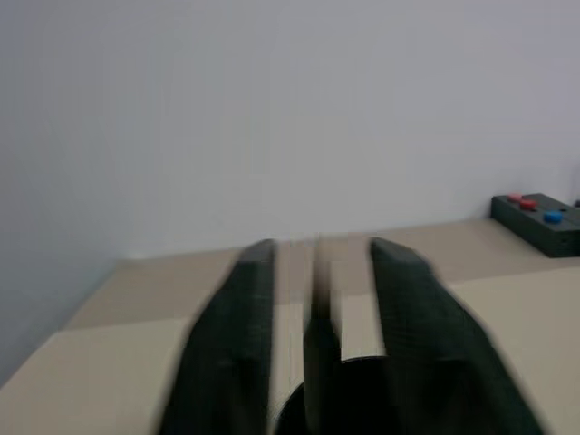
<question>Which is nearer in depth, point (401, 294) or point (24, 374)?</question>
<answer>point (401, 294)</answer>
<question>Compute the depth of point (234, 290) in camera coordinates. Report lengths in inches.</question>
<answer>2.8 inches</answer>
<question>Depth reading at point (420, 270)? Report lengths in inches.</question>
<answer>3.0 inches</answer>
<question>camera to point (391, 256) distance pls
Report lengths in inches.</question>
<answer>3.2 inches</answer>
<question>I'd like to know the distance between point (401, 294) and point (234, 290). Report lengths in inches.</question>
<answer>1.3 inches</answer>
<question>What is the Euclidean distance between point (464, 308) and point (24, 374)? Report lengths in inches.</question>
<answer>18.0 inches</answer>
